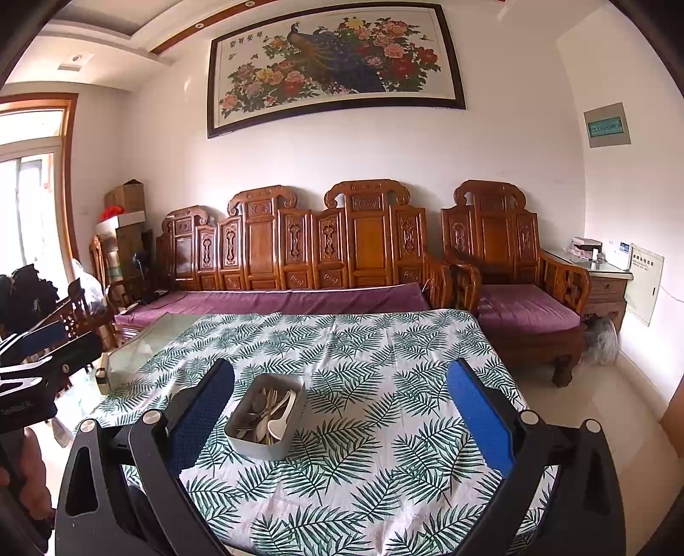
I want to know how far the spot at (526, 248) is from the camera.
1.38 m
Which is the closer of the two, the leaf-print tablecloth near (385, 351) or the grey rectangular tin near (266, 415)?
the grey rectangular tin
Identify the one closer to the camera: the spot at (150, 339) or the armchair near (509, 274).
the spot at (150, 339)
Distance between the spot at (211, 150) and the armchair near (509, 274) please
2.24 m
